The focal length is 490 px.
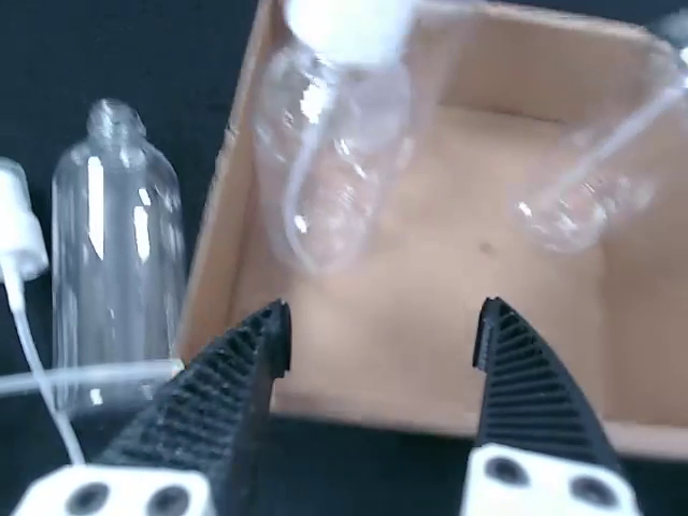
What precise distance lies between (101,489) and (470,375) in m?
0.147

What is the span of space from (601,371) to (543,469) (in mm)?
141

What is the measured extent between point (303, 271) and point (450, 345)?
67mm

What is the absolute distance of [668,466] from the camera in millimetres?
184

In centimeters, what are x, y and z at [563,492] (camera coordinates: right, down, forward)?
(3.3, 3.5, 7.2)

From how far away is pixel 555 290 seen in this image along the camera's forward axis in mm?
203

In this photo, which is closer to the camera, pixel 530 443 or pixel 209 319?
pixel 530 443

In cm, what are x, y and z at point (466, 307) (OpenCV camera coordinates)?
(5.3, 2.3, 20.1)

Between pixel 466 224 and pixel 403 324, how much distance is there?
0.052 m

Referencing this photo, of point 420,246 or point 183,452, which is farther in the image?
point 420,246

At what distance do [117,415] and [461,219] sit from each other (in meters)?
0.156

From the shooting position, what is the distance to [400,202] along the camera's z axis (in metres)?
0.216

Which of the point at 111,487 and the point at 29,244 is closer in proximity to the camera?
the point at 111,487

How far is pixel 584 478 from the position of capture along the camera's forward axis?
0.074 m

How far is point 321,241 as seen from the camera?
0.209m

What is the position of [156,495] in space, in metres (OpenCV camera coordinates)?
(-0.027, 0.036, 0.074)

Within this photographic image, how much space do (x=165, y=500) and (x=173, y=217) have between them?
13.9cm

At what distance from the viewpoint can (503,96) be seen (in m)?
0.228

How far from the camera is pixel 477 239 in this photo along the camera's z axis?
0.209 metres

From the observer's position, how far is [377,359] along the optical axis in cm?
19.3

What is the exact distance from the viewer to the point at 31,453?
0.562 feet
